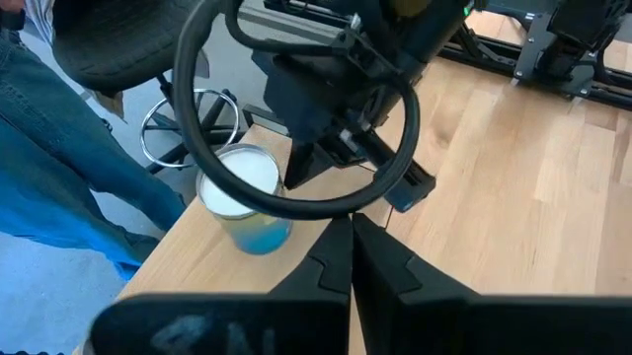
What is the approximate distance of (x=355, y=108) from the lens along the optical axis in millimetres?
191

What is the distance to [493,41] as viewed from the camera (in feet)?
2.10

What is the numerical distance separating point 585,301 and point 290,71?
175 millimetres

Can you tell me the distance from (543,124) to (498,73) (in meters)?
0.14

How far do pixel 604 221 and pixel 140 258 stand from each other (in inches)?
49.30

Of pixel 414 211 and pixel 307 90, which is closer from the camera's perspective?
pixel 307 90

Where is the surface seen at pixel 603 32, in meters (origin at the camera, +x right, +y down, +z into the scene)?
(0.428, -0.213, 0.467)

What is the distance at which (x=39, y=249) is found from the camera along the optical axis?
53.15 inches

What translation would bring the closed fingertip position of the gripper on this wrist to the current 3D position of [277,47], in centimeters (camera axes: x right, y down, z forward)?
(-3.3, -9.6, 8.3)

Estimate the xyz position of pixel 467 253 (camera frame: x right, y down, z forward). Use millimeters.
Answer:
(217, 111, 450)

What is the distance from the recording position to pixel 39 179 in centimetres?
72.7

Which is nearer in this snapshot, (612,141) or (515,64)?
(612,141)

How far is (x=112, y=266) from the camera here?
129.1 centimetres

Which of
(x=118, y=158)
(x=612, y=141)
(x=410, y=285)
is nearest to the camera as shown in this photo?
(x=410, y=285)

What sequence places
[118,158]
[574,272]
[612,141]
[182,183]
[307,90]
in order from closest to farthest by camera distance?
[307,90] < [574,272] < [612,141] < [118,158] < [182,183]

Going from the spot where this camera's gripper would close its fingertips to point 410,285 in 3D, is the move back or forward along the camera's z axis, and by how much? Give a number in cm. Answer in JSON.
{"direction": "back", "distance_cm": 4.8}

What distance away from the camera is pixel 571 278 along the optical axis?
0.42 m

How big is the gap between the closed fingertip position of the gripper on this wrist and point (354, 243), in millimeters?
22

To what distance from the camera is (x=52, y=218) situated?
80.3cm

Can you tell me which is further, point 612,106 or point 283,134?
point 612,106

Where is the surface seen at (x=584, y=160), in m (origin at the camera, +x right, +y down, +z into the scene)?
(0.438, -0.025, 0.511)

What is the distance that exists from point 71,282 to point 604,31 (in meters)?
1.75

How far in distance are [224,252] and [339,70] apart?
22.0cm

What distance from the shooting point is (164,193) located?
3.751 ft

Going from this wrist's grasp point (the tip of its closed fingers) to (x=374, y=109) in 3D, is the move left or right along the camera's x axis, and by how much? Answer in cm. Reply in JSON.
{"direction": "right", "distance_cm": 3.0}

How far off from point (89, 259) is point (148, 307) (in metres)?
1.61

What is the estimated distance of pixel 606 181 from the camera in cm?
49.0
